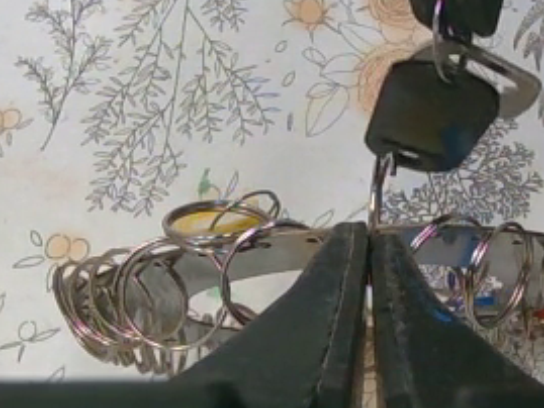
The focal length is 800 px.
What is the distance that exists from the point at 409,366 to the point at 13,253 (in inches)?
9.92

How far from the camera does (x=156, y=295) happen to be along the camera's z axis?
0.170 metres

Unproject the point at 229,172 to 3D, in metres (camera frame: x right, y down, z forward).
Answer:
(-0.015, -0.012, 0.310)

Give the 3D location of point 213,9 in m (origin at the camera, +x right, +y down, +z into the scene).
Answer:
(-0.024, -0.082, 0.335)

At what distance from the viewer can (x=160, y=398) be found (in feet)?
0.131

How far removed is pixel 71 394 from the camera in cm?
3.6

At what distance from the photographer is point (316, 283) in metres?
0.113

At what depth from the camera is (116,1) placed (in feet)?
1.116

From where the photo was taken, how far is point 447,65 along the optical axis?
13.3 cm

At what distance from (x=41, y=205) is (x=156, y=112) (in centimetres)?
5.6

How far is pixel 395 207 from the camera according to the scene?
299mm

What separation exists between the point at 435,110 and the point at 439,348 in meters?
0.059

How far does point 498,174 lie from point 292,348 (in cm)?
22.7

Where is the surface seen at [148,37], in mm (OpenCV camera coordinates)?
(-50, -69, 333)

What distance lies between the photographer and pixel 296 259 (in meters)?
0.165

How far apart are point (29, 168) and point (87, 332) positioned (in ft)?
0.452

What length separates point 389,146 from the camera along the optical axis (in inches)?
5.51
